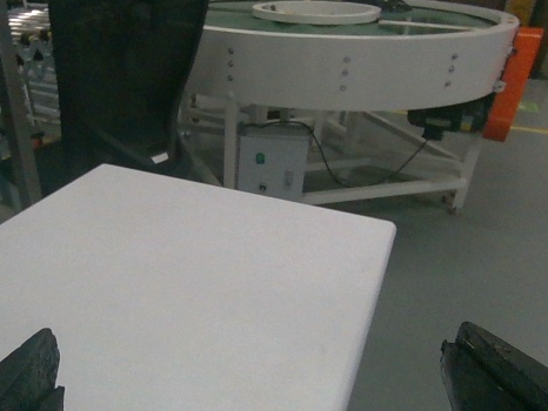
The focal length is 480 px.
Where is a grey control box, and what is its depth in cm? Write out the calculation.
Pixel: (273, 150)
Opposite edges: (239, 154), (305, 164)
Apparent size = sqrt((305 - 239)^2 + (164 - 154)^2) = 67 px
Real size: about 25.4 cm
Depth = focal length * real size / apparent size = 480 * 25.4 / 67 = 182.0 cm
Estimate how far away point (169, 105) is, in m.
1.37
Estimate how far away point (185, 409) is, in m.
0.39
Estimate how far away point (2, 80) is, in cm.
100.4
